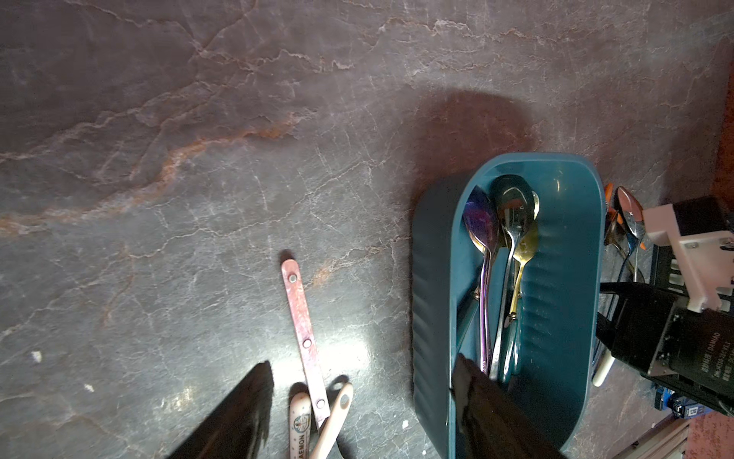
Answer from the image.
| the surface at x=306, y=25 camera range | 17.1 centimetres |
| relative depth the surface at x=533, y=345 wrt the surface at x=273, y=435 | 8.0 centimetres |
| the surface at x=187, y=396 depth from viewpoint | 16.6 centimetres |
